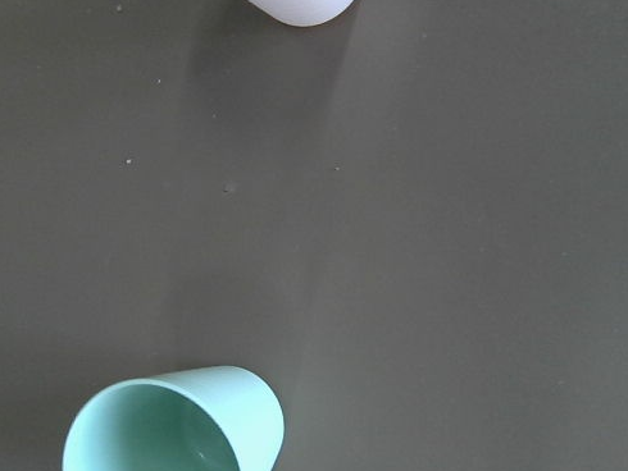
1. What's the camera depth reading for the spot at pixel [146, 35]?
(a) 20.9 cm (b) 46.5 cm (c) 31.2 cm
c
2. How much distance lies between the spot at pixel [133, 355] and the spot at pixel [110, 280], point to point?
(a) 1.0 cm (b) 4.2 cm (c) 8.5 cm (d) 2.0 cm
b
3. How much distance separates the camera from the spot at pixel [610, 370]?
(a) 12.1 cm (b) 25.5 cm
b
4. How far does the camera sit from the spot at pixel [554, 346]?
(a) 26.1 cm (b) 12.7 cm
a
